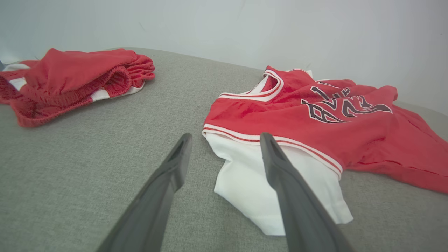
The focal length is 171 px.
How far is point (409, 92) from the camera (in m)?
0.623
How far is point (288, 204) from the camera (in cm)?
7.0
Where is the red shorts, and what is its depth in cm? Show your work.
Pixel: (74, 81)
Endpoints: (65, 51), (84, 105)
Apparent size = √((84 − 65)² + (105 − 51)²) = 57 px
True size ≈ 6.6 cm
Depth = focal length × true size ÷ apparent size = 171 × 6.6 ÷ 57 = 19.8 cm
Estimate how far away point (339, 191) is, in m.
0.158
